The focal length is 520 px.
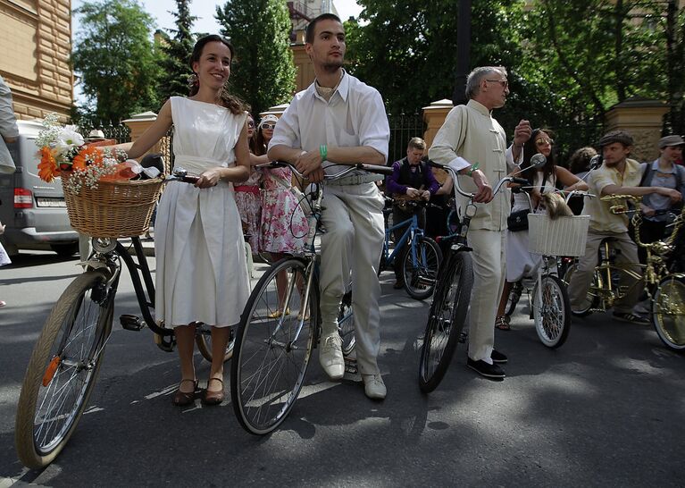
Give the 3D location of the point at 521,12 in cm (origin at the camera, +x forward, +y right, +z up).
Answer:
(2222, 758, 979)

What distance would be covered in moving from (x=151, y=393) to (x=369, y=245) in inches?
62.3

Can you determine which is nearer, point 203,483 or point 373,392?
point 203,483

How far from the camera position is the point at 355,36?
24.4m

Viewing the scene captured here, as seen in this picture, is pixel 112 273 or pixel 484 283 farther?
pixel 484 283

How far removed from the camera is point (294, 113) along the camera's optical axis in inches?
124

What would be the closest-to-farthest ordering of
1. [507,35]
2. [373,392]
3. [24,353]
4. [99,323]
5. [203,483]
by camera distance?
[203,483] < [99,323] < [373,392] < [24,353] < [507,35]

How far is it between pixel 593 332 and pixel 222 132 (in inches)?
154

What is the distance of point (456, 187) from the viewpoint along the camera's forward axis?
331 centimetres

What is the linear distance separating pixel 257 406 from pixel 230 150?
4.61 feet

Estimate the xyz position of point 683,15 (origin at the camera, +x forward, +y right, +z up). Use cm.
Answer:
(1031, 672, 449)

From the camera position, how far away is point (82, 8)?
31203mm

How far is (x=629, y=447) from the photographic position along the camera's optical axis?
2.61 m

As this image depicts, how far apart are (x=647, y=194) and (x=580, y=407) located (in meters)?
2.88

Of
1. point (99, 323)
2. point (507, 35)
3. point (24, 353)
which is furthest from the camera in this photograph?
point (507, 35)

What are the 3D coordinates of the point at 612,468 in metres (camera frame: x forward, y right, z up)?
(2.39, 1.23, -1.03)

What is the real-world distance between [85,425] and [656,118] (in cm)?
1078

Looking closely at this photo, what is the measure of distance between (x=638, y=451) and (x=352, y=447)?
1.40 m

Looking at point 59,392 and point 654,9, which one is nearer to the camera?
point 59,392

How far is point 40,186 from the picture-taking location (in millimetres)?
8336

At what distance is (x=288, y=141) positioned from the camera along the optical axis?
10.4ft

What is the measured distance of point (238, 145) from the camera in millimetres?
3039

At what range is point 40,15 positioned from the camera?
22.7 meters
